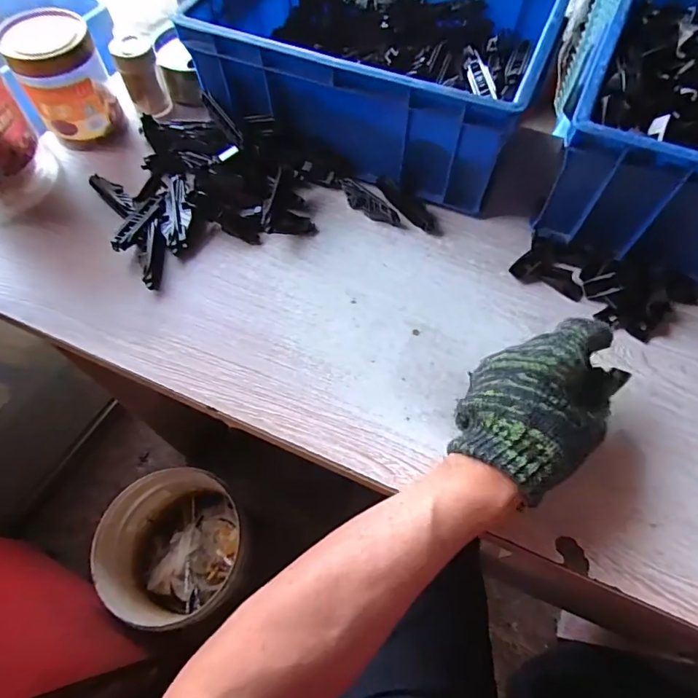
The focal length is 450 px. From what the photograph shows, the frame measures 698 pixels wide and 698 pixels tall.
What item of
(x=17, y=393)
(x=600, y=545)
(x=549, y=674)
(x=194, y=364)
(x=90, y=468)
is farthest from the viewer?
(x=17, y=393)

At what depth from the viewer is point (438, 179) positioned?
460mm

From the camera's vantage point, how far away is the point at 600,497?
0.347 m

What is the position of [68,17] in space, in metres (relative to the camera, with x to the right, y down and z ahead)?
(-0.284, -0.335, 0.460)

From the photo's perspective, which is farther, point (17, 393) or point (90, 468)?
point (17, 393)

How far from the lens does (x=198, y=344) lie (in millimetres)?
412

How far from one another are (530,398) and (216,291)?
0.298 m

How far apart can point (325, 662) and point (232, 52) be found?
496mm

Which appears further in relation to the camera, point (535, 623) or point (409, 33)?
point (535, 623)

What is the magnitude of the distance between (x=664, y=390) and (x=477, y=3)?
46.5 centimetres

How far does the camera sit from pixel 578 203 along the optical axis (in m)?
0.418

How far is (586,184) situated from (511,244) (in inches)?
3.38

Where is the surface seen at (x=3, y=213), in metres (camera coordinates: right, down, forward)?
(-0.356, -0.140, 0.468)

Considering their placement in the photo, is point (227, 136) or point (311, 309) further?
point (227, 136)

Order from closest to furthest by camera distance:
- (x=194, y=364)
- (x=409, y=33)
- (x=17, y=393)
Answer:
(x=194, y=364)
(x=409, y=33)
(x=17, y=393)

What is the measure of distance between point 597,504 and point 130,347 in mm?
406

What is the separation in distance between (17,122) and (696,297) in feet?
2.206

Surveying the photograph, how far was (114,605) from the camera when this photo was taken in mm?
787

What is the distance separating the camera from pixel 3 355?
1138 millimetres

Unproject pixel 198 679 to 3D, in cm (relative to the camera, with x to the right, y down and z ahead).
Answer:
(-8.3, 18.2, 25.0)

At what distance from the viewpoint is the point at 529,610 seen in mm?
966

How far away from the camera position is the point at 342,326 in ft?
1.378

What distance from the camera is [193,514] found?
0.993m
